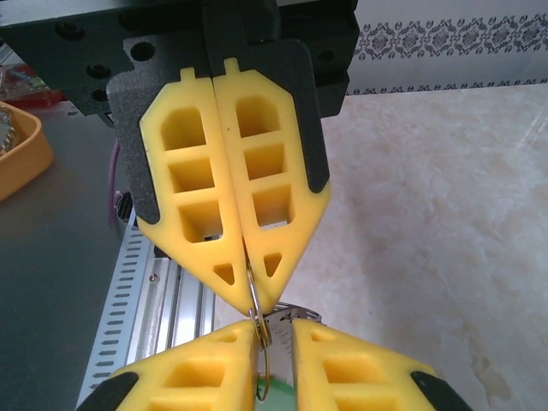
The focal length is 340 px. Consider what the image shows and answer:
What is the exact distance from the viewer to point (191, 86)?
84mm

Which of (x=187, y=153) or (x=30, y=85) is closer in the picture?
(x=187, y=153)

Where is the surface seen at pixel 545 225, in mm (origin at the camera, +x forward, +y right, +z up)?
(443, 361, -22)

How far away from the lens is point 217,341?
3.05 inches

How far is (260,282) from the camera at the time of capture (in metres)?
0.087

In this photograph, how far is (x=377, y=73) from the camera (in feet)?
2.284

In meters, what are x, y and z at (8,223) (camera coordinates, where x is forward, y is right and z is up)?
(0.473, -0.378, -0.020)

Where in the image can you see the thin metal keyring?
(258, 318)

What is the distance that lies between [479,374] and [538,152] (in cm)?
39.1

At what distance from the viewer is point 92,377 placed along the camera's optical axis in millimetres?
341

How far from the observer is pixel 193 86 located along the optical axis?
0.275ft

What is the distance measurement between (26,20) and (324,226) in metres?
0.399

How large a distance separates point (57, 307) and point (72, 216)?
0.142m

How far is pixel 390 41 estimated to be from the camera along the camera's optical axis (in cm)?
64.9

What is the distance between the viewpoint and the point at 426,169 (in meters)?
0.516

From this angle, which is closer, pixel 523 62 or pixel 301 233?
pixel 301 233

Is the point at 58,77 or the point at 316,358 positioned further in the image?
the point at 58,77

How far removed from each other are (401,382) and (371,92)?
75.2 cm

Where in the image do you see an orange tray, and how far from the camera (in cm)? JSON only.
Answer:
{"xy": [17, 154], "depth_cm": 47.8}
